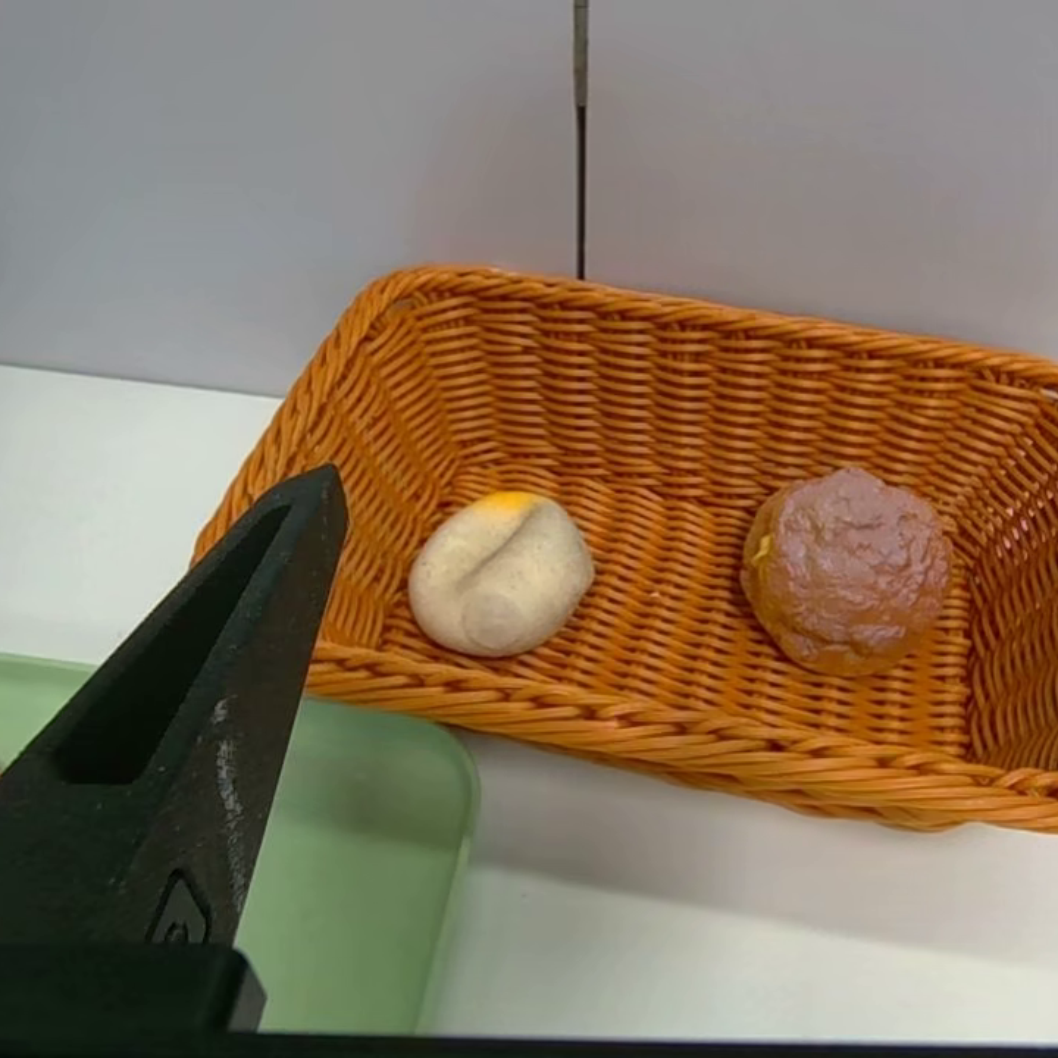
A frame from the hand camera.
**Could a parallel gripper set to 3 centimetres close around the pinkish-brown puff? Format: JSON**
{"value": false}

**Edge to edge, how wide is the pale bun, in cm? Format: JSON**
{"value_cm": 6.7}

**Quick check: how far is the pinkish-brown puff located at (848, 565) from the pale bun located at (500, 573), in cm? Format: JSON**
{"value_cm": 12.0}

